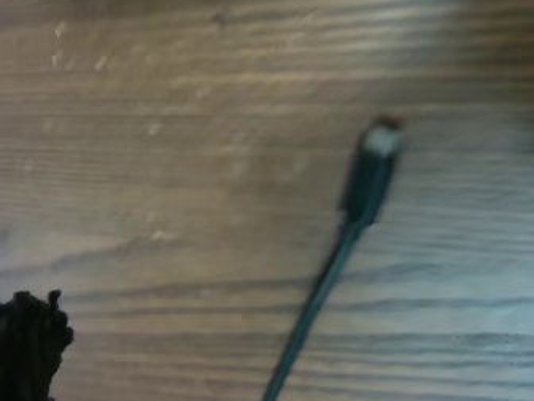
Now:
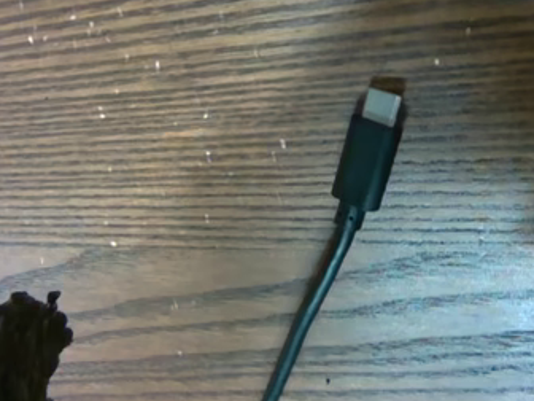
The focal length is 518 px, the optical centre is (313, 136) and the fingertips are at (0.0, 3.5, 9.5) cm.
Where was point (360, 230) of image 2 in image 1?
[358, 242]
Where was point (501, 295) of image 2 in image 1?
[479, 301]
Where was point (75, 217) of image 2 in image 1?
[125, 212]
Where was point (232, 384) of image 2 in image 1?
[248, 361]
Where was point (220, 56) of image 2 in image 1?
[252, 91]
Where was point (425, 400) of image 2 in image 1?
[409, 386]
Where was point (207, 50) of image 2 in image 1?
[242, 85]
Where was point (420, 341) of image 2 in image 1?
[408, 336]
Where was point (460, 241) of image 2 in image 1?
[446, 254]
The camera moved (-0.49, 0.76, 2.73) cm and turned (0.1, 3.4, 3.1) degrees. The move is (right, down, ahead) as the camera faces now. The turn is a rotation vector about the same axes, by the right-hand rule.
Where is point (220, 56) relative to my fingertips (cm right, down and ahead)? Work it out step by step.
In image 1: (252, 91)
Lens distortion: small
Corrected for the turn = (252, 91) rotated by (-0.1, -3.4, -3.1) degrees = (218, 96)
Parallax in y = 96 - 56 = 40 px
Pixels from centre = 96 - 136 = -40 px
Depth = (focal length * move down - pixels from centre * move ahead) / parallax = (518 * 0.76 - (-40) * 2.73) / 40 = (393.68 - (-109.2)) / 40 = 502.88 / 40 = 12.6 cm
Right of the camera = (x - centre x) * depth / focal length = (220 - 313) * 12.6 / 518 = -2.3 cm
Down from the camera = (y - centre y) * depth / focal length = (56 - 136) * 12.6 / 518 = -1.9 cm
Offset = (right, down, depth) - fingertips = (-2.3, -1.9, 12.6) - (0.0, 3.5, 9.5) = (-2.3, -5.4, 3.1) cm
If I closed now, would that point be between the fingertips? no
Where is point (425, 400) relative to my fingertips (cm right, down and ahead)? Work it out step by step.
In image 1: (409, 386)
Lens distortion: small
Corrected for the turn = (409, 386) rotated by (-0.1, -3.4, -3.1) degrees = (391, 380)
Parallax in x = 391 - 425 = -34 px
Pixels from centre = 391 - 313 = 78 px
Depth = (focal length * move right - pixels from centre * move ahead) / parallax = (518 * (-0.49) - 78 * 2.73) / (-34) = (-253.82 - 212.94) / (-34) = -466.76 / (-34) = 13.7 cm
Right of the camera = (x - centre x) * depth / focal length = (425 - 313) * 13.7 / 518 = 3.0 cm
Down from the camera = (y - centre y) * depth / focal length = (400 - 136) * 13.7 / 518 = 7.0 cm
Offset = (right, down, depth) - fingertips = (3.0, 7.0, 13.7) - (0.0, 3.5, 9.5) = (3.0, 3.5, 4.2) cm
If I closed now, would that point be between the fingertips? no
